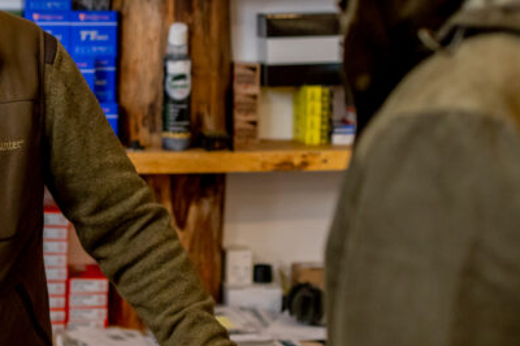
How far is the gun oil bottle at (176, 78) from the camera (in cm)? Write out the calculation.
Endpoints: (178, 21), (176, 151)
Real span: about 39.4 cm
Apparent span = sqrt((178 - 176)^2 + (151 - 21)^2) = 130 px
Focal length: about 1030 px
Depth = focal length * real span / apparent span = 1030 * 39.4 / 130 = 312.2 cm
